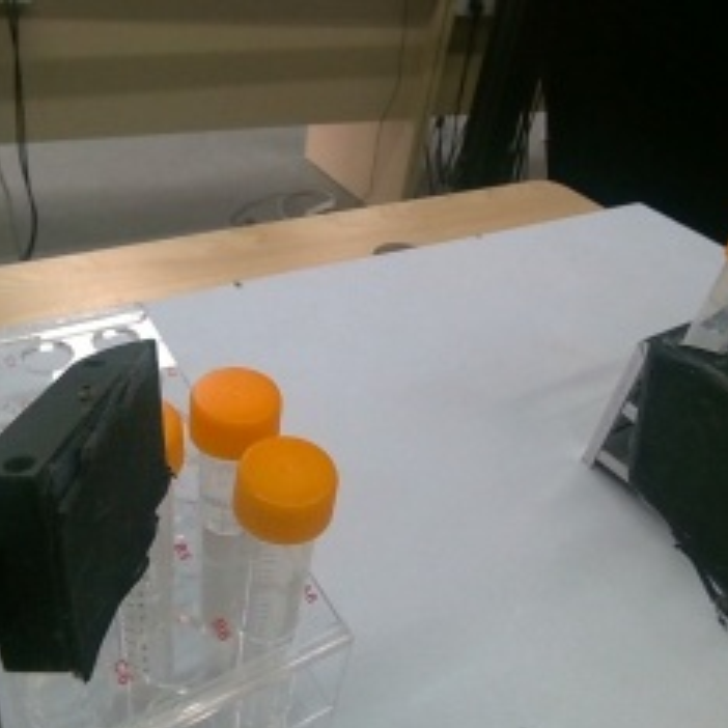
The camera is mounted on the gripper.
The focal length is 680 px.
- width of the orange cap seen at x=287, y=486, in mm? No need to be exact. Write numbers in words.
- Nineteen millimetres
